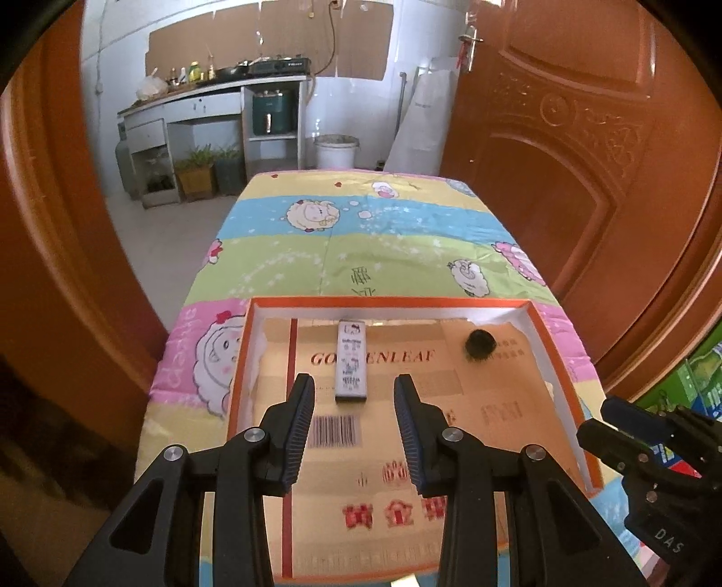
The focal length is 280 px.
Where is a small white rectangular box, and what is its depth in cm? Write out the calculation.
Position in the image: (351, 361)
Edges: (335, 361), (367, 361)
Span in pixels = 367 - 335 = 32 px
Real span ≈ 2.6 cm
Distance = focal length × real span / span in pixels = 280 × 2.6 / 32 = 22.8 cm
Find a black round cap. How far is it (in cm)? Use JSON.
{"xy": [479, 343], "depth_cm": 25.7}
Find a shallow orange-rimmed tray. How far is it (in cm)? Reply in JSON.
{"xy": [557, 363], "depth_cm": 22.9}
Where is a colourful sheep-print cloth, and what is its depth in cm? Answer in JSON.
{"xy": [361, 235], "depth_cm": 38.7}
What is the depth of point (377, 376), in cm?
23.7
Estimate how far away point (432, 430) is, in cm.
8.2
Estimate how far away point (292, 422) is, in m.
0.086
